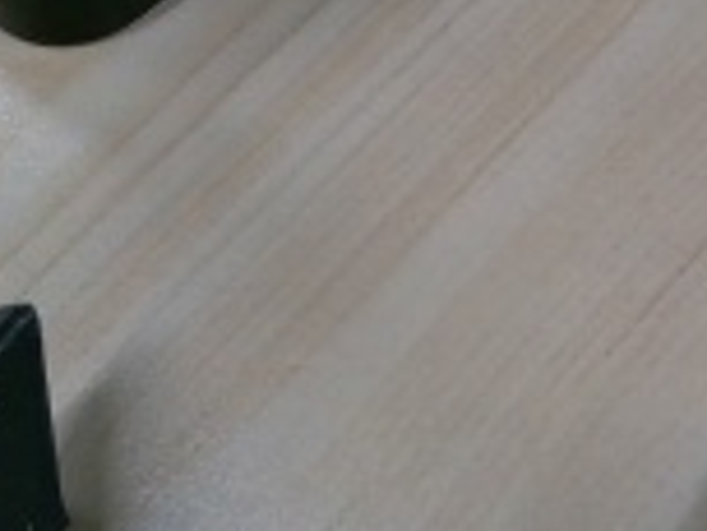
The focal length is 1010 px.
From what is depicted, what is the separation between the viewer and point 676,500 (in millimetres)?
99

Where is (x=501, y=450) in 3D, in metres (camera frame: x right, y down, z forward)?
(0.015, 0.019, 0.102)

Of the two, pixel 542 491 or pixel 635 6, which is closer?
pixel 542 491

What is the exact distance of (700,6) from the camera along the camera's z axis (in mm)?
129

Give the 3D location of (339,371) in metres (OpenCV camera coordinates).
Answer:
(-0.001, 0.011, 0.107)

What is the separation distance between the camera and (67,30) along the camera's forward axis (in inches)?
4.99

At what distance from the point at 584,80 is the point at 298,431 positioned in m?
0.057

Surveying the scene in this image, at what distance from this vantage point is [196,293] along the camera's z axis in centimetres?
11.1

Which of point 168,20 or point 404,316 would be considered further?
point 168,20

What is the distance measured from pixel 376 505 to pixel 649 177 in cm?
5.1

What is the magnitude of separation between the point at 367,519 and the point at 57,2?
0.237ft

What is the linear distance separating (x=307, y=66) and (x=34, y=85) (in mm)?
34

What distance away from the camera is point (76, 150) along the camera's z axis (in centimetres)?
12.1

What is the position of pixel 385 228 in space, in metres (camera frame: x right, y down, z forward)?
(0.004, -0.004, 0.115)

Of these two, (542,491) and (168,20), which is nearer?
(542,491)

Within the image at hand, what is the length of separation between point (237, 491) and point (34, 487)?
21 mm

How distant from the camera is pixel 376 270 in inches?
4.41

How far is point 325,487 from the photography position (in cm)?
10.1

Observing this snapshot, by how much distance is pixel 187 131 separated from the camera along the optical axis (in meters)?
0.122

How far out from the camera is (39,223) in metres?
0.117
